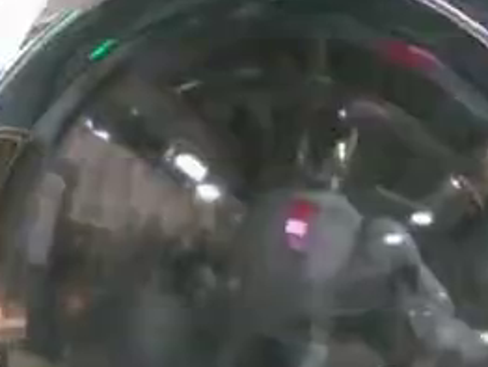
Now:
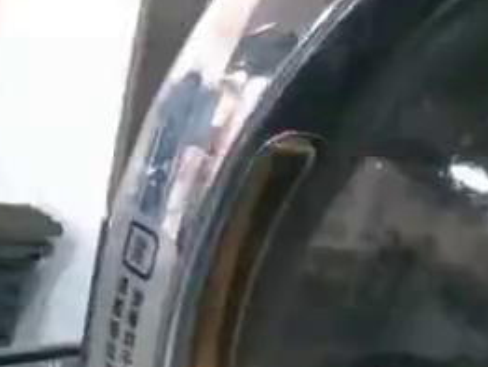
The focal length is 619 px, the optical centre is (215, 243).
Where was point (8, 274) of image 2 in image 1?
out of view
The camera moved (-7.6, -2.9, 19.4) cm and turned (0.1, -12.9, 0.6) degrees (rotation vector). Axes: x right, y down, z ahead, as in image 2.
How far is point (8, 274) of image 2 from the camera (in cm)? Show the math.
Same point in image 1: out of view, so can't triangulate
Depth by eye: about 164.9 cm
